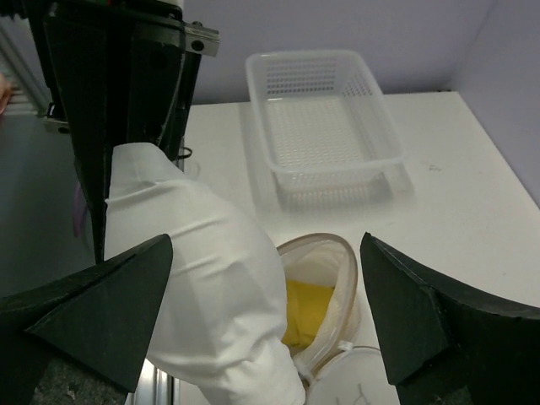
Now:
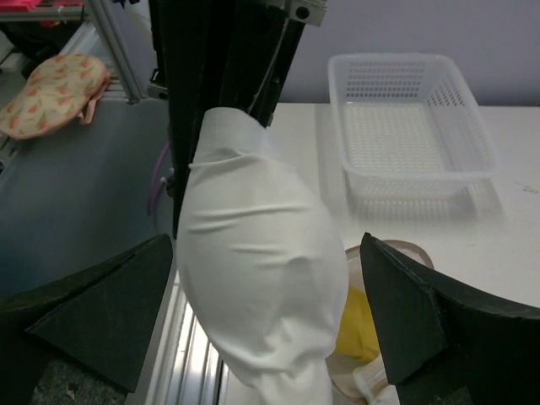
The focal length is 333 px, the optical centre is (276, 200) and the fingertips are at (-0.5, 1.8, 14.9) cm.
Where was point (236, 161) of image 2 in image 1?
[153, 190]
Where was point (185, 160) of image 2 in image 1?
[100, 195]
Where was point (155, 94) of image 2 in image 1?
[54, 128]
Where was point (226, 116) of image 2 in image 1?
[136, 151]
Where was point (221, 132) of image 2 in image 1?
[133, 167]
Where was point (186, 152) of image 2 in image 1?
[99, 187]
